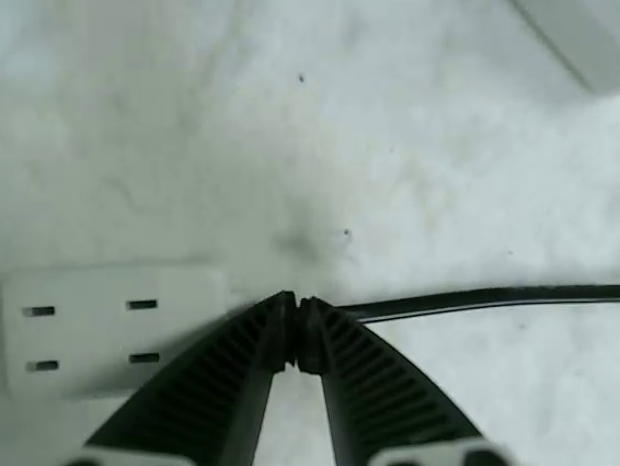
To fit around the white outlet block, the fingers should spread 3 cm.
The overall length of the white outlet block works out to 5 cm.
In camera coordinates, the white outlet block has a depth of 13 cm.
